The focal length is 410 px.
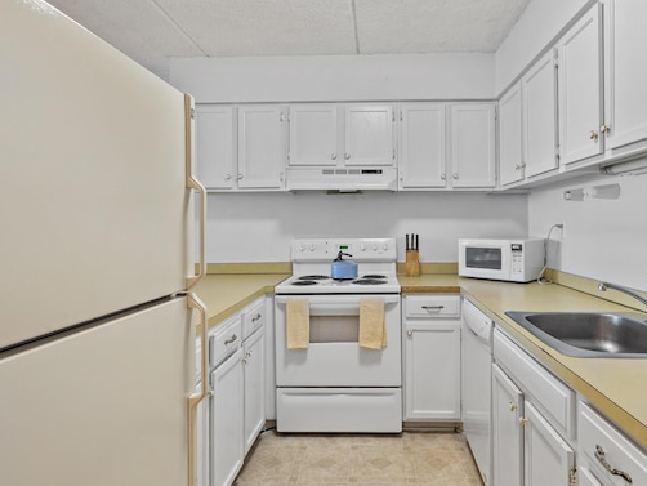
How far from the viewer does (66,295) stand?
2.28ft

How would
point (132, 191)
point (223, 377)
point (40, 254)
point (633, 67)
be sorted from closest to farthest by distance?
point (40, 254) < point (132, 191) < point (633, 67) < point (223, 377)

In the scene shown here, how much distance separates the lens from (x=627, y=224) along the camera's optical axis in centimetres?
174

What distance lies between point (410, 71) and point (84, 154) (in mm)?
2589

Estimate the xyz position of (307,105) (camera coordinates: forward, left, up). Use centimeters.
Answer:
(291, 11, 99)

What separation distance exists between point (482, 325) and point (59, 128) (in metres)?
1.83

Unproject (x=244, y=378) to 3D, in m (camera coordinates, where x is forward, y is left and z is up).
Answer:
(2.19, 0.40, -0.69)

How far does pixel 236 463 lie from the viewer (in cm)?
207

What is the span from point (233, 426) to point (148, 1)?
2.27 m

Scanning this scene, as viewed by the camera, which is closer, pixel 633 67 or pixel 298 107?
pixel 633 67

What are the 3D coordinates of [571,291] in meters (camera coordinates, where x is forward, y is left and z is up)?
(2.15, -1.36, -0.27)

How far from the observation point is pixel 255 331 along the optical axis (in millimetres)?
2412

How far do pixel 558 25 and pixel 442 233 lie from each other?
1.64 meters

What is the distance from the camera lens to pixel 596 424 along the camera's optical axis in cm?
93

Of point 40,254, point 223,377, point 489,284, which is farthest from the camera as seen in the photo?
point 489,284

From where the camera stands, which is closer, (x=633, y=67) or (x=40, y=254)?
(x=40, y=254)

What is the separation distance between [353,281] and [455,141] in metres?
1.23

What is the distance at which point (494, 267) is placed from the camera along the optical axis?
262 cm

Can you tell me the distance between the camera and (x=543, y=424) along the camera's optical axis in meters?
1.24

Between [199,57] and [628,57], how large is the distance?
8.88ft

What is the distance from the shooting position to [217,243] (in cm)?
329

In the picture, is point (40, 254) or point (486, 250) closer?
point (40, 254)

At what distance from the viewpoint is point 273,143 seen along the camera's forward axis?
2949mm
